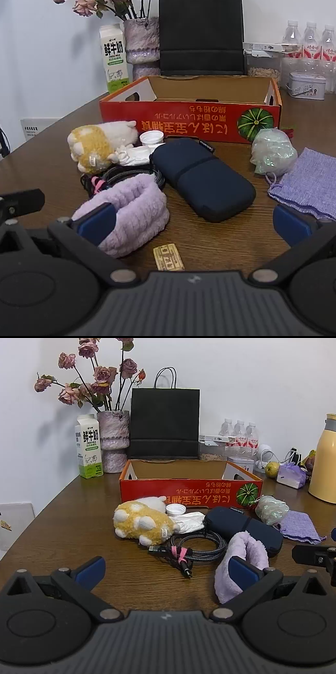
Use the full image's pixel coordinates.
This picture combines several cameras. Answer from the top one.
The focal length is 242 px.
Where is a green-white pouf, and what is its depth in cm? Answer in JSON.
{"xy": [274, 151], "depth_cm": 28.1}
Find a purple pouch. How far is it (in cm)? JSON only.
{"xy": [317, 186], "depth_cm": 27.9}
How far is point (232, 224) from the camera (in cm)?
24.3
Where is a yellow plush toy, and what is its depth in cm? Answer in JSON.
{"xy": [94, 146], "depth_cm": 30.8}
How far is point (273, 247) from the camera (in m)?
0.21
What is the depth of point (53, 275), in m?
0.05
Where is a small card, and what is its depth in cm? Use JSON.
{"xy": [169, 256], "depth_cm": 19.8}
